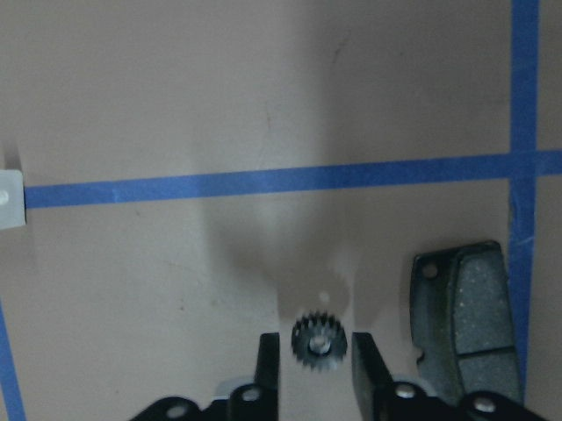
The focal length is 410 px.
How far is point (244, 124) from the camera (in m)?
0.171
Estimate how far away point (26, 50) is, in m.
0.172
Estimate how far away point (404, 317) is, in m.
0.181
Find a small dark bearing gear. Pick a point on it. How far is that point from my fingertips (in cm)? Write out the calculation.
Where the fingertips would meet: at (314, 358), depth ≈ 16.0 cm
Small dark bearing gear: at (319, 342), depth ≈ 17.9 cm
Forward = object depth − fingertip depth = 17.9 − 16.0 = 1.9 cm
Right of the fingertips ≈ 0.3 cm
Down from the fingertips ≈ 0.0 cm
Straight-line distance = √(forward² + right² + down²) = √(1.9² + 0.3² + 0.0²) = 1.9 cm
